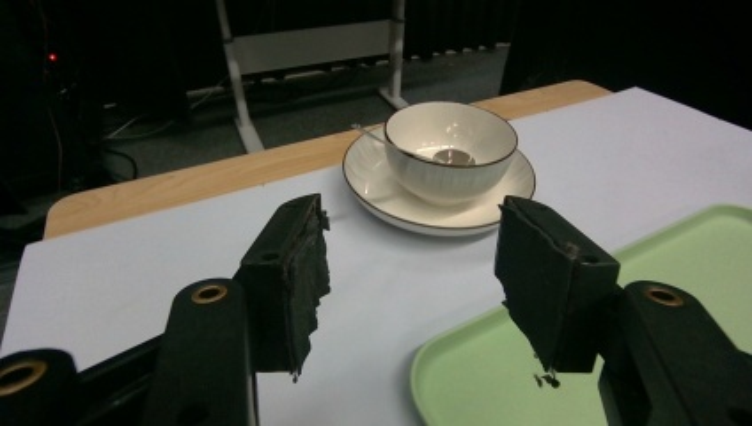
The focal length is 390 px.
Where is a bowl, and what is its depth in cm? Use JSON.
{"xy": [431, 128], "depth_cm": 38.1}
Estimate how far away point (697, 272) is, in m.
0.312
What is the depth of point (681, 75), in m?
0.959
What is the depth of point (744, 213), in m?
0.361
